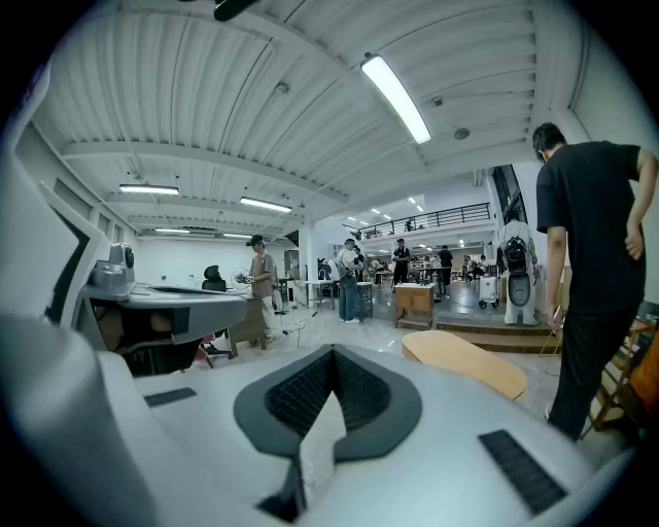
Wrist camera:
what depth is point (366, 329) at
[metres] 2.60
closer one? point (246, 174) / point (365, 302) point (246, 174)
What distance is point (373, 185) from the camera at in metres? 3.04
Depth reading at point (304, 321) in metres? 3.22
